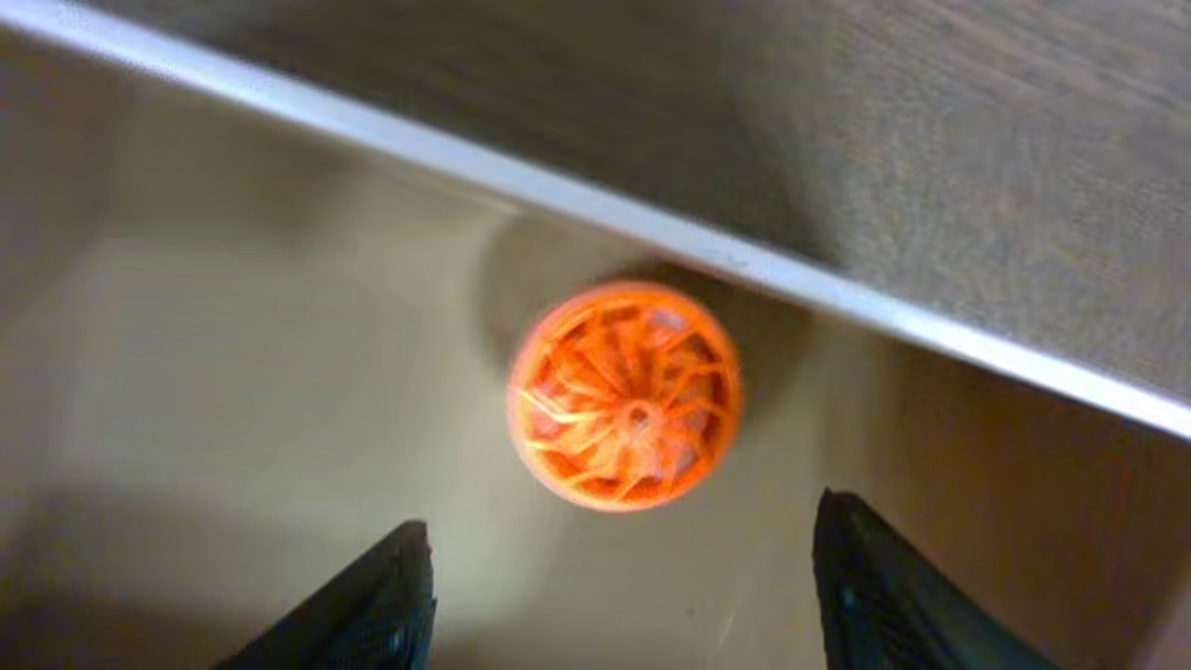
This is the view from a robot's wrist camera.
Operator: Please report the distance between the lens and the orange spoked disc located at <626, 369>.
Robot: The camera is 13.6 cm from the orange spoked disc located at <626, 369>.
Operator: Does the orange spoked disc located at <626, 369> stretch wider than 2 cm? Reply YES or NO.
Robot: YES.
